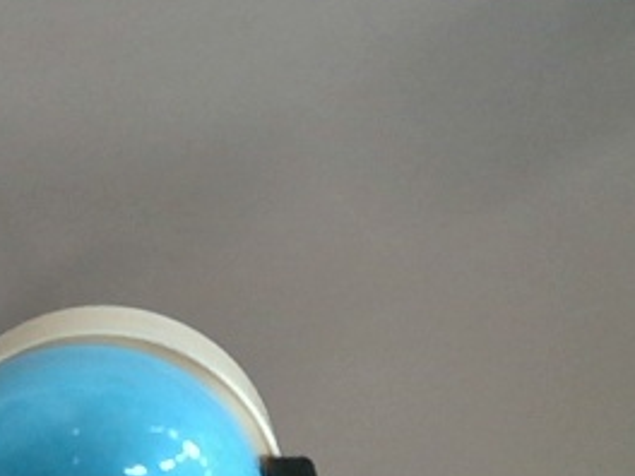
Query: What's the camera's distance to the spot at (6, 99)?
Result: Around 12.8 inches.
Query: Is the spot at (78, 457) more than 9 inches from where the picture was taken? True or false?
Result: False.
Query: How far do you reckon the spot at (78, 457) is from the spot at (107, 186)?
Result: Around 8.8 inches.
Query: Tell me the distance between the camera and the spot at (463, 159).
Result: Around 14.0 inches.
